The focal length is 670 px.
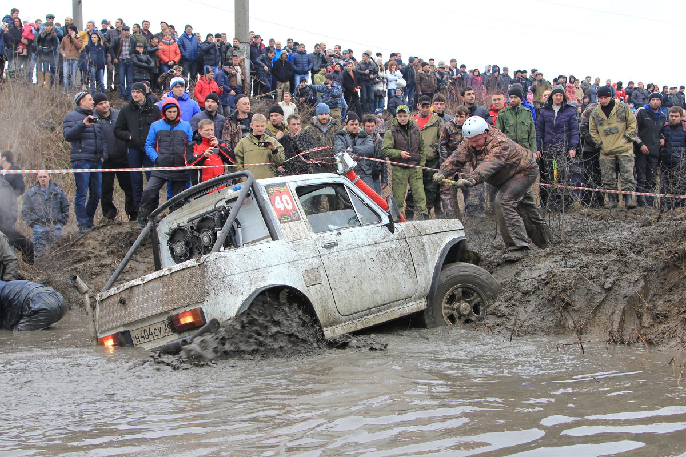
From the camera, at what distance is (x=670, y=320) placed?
6375 millimetres

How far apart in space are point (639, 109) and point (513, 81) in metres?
10.2

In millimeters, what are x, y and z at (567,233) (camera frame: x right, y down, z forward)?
(3275, 71, 9797)

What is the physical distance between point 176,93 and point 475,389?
881 cm

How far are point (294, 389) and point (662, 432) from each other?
7.60 feet

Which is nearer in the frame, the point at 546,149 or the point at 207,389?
the point at 207,389

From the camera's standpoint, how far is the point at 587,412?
4113mm

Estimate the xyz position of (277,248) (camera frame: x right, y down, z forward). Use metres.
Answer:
(-0.57, 0.17, 5.83)

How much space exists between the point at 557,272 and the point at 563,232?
2237mm

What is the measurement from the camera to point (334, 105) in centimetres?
1548

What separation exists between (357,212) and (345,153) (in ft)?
3.37

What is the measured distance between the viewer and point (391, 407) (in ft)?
13.8

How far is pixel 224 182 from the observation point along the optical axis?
21.7 feet

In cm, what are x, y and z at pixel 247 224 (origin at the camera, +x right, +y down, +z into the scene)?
(-88, -4, 619)

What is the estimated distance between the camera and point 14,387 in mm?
4750

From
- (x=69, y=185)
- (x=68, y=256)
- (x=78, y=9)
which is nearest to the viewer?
(x=68, y=256)

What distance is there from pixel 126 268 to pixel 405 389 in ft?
21.7

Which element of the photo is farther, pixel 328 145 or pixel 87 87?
pixel 87 87

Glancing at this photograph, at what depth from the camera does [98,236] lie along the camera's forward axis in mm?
10727

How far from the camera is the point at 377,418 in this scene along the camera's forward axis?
3.98m

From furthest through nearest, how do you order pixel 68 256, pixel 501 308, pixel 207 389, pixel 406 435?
pixel 68 256, pixel 501 308, pixel 207 389, pixel 406 435

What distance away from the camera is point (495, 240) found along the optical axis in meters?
10.1

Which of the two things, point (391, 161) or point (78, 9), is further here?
point (78, 9)
